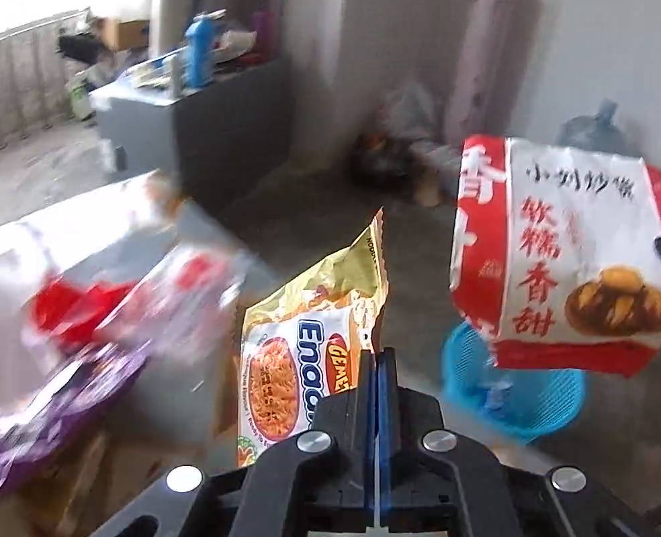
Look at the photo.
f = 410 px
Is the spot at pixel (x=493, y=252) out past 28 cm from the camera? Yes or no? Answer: no
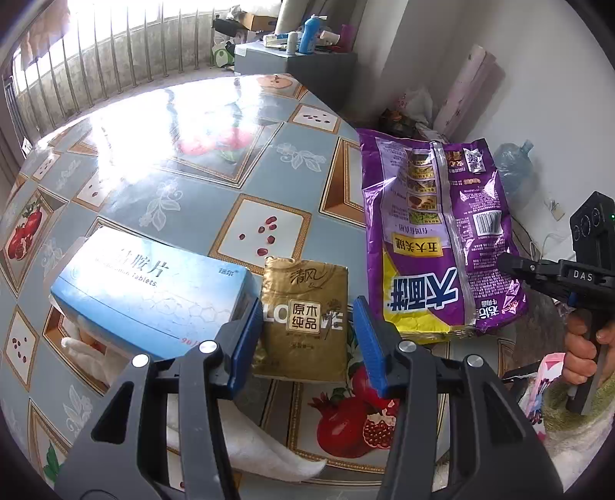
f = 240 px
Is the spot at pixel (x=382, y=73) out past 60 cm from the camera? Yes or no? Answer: yes
